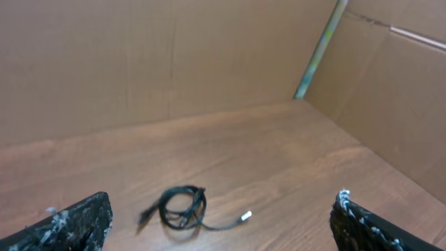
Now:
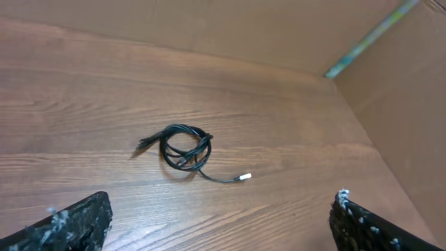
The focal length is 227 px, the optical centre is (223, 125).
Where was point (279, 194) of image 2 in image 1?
[284, 221]
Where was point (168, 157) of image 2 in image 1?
[170, 221]
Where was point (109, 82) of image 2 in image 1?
[102, 171]
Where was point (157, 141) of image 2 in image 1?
[157, 210]
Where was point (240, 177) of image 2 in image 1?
[242, 218]
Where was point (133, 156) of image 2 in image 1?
[137, 232]
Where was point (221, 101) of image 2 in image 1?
[206, 153]
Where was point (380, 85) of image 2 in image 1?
[344, 90]
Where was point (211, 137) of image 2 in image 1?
[204, 189]
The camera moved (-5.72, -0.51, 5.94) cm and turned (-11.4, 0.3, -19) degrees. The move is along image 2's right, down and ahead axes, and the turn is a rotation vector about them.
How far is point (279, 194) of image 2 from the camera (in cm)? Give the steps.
Match in image 1: (284, 221)
Lens distortion: small
With the camera's turn undone = (284, 221) rotated by (11.4, -0.3, 19) degrees = (254, 185)
Parallax in x = 254 - 279 = -25 px
Pixels from centre = 254 - 223 = 31 px
Depth = (focal length * move right - pixels from centre * move ahead) / parallax = (227 * (-5.72) - 31 * 5.94) / (-25) = (-1298.44 - 184.14) / (-25) = -1482.58 / (-25) = 59.3 cm
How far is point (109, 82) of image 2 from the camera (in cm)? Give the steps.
Match in image 1: (102, 171)
Lens distortion: small
With the camera's turn undone = (102, 171) rotated by (11.4, -0.3, 19) degrees = (100, 84)
Parallax in x = 100 - 109 = -9 px, too small to triangulate
Estimated depth: about 56.8 cm
